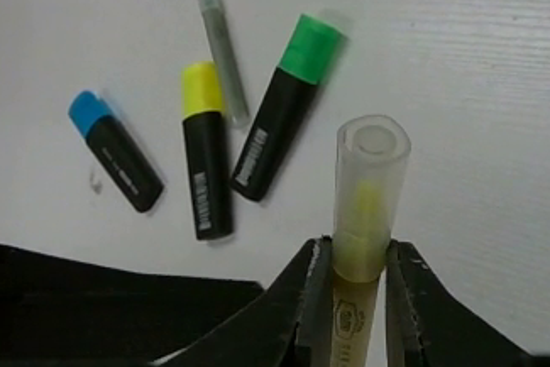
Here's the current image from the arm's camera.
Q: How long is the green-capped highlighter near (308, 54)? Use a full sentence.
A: The estimated length of the green-capped highlighter near (308, 54) is 10.3 cm.
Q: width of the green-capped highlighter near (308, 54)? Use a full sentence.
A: The green-capped highlighter near (308, 54) is roughly 2.5 cm across.
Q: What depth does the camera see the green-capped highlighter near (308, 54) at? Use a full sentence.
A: In this image, the depth of the green-capped highlighter near (308, 54) is roughly 35.3 cm.
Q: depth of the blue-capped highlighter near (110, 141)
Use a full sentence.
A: Along the camera's viewing axis, the blue-capped highlighter near (110, 141) is 43.7 cm out.
